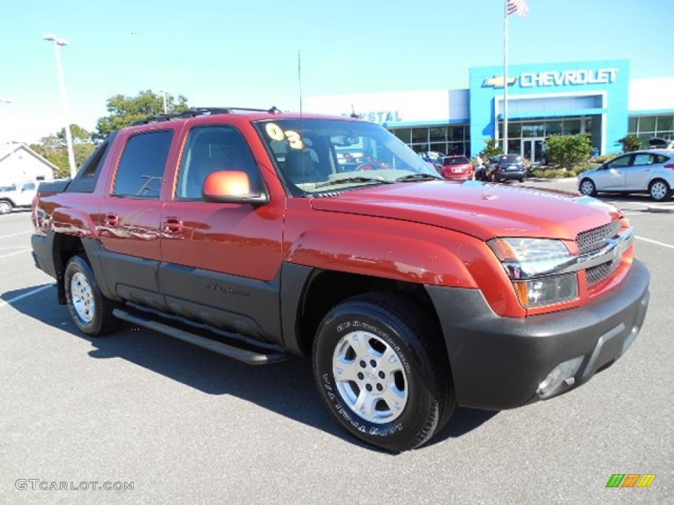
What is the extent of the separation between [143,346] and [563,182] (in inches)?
1016

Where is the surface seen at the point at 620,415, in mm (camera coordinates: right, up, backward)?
(1696, -979, -3096)

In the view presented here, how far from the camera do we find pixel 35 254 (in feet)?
18.9

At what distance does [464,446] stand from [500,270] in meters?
1.13

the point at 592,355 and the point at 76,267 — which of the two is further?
the point at 76,267

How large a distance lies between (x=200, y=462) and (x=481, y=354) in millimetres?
1653

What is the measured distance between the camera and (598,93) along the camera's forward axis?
40.4 metres

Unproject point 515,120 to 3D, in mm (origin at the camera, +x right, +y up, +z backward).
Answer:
(14447, 10722, -41812)

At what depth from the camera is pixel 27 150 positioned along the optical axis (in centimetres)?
5659

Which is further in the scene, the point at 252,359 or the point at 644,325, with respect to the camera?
the point at 644,325

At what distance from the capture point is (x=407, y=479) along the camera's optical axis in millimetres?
2625

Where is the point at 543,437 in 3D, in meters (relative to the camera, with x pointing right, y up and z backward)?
(1.17, -1.05, -2.93)

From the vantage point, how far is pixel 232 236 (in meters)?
3.36

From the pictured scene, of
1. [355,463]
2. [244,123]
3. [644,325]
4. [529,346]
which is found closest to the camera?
[529,346]

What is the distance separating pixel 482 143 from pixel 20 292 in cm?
3978

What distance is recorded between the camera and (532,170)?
32125mm

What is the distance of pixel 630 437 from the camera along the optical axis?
9.40ft

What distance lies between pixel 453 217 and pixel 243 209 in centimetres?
140

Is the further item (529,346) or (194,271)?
(194,271)

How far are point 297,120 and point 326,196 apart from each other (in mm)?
935

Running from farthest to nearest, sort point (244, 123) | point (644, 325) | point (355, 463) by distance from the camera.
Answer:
point (644, 325) → point (244, 123) → point (355, 463)

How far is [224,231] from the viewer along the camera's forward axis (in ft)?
11.2

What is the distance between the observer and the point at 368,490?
2.55 metres
